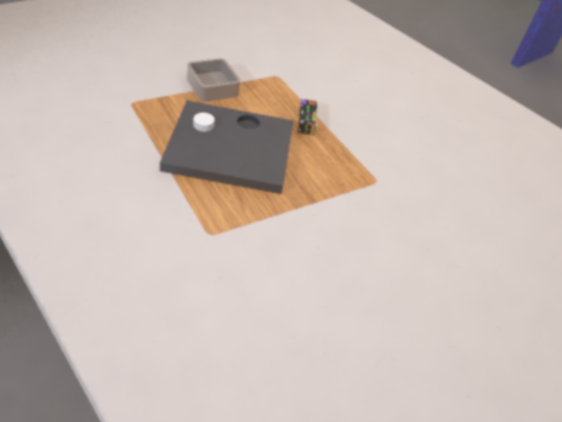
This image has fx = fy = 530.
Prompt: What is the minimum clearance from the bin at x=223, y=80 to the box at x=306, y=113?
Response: ~10 cm.

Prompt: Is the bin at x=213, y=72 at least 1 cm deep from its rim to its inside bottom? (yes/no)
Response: Yes.

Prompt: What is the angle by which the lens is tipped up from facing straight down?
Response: ~45°.

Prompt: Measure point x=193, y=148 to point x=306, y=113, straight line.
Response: ~19 cm.

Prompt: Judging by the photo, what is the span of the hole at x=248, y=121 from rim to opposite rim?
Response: ~4 cm.

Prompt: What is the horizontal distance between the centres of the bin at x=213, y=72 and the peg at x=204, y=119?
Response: ~13 cm.

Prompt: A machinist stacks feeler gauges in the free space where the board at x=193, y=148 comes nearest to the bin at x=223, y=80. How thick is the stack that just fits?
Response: ~3 cm.

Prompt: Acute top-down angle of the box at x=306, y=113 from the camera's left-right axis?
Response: ~86°.

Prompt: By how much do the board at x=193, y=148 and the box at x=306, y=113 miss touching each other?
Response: ~1 cm.

